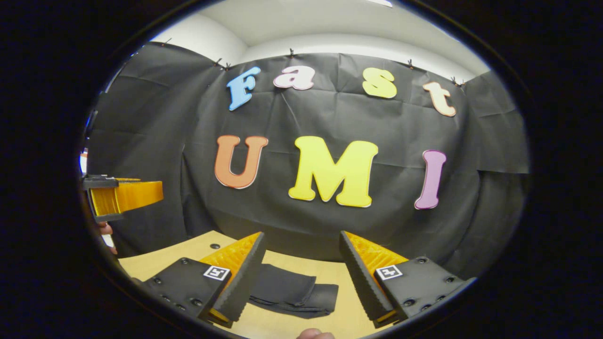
How far is the spot at pixel (380, 68) from me, looking through this camera in cm? Use a full sentence.
Measured from the camera, the spot at pixel (380, 68) is 60.6 cm away.
In this picture, how far from the camera is the spot at pixel (404, 157) in cm? Use a full sentence.
The camera is separated from the spot at pixel (404, 157) by 53.7 cm.
How far does the camera sit from the spot at pixel (419, 203) in cm? Use a full sentence.
The spot at pixel (419, 203) appears at a camera distance of 49.9 cm.
Find the depth of the spot at pixel (337, 199). (in cm) Use a full sentence.
In this image, the depth of the spot at pixel (337, 199) is roughly 58.0 cm.
what depth is the spot at pixel (376, 223) at
(in cm) Use a full sentence.
The camera is separated from the spot at pixel (376, 223) by 53.2 cm.
